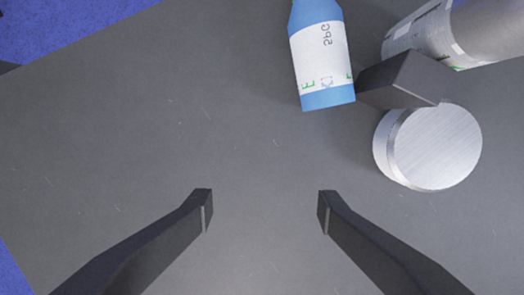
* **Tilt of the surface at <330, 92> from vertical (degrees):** 82 degrees
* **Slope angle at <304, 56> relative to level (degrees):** 46 degrees
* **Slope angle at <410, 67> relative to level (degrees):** 0 degrees
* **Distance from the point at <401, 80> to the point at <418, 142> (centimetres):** 8 centimetres
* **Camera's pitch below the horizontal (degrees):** 82 degrees
